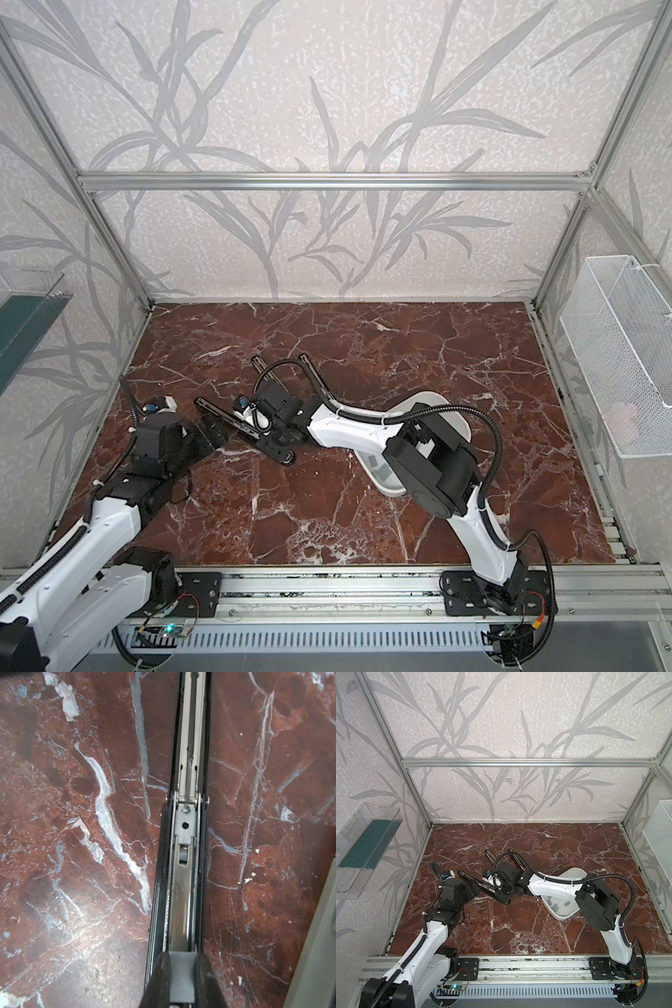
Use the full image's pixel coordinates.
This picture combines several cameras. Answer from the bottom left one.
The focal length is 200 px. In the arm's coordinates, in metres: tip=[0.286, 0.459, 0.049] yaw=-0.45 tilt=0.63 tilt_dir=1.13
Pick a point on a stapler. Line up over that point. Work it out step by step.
Stapler: pixel (183, 890)
Going straight down, the gripper lands at: (177, 961)
Offset right in the picture ≈ 0.003 m
Offset up in the picture ≈ 0.030 m
Picture right, in the arm's axes = (cos(yaw), sin(yaw)) = (cos(-0.45), sin(-0.45)) = (0.900, -0.435)
Picture up, in the arm's axes = (-sin(yaw), cos(yaw)) = (0.435, 0.900)
Move = offset right × picture right + offset up × picture up = 0.003 × (0.900, -0.435) + 0.030 × (0.435, 0.900) = (0.016, 0.026) m
New position = tip + move = (0.286, 0.459) + (0.016, 0.026) = (0.302, 0.485) m
Length of the move = √(0.016² + 0.026²) = 0.031 m
Already lined up (within 0.02 m)? 0.031 ≥ 0.02, so no
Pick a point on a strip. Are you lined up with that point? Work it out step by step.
Strip: pixel (181, 982)
Going straight down, the gripper lands at: (177, 961)
Offset right in the picture ≈ 0.002 m
Offset up in the picture ≈ -0.007 m
Picture right, in the arm's axes = (cos(yaw), sin(yaw)) = (cos(-0.45), sin(-0.45)) = (0.900, -0.435)
Picture up, in the arm's axes = (-sin(yaw), cos(yaw)) = (0.435, 0.900)
Move = offset right × picture right + offset up × picture up = 0.002 × (0.900, -0.435) + (-0.007) × (0.435, 0.900) = (-0.001, -0.007) m
New position = tip + move = (0.286, 0.459) + (-0.001, -0.007) = (0.285, 0.452) m
Length of the move = √((-0.001)² + (-0.007)²) = 0.007 m
Lined up (within 0.02 m)? 0.007 < 0.02, so yes
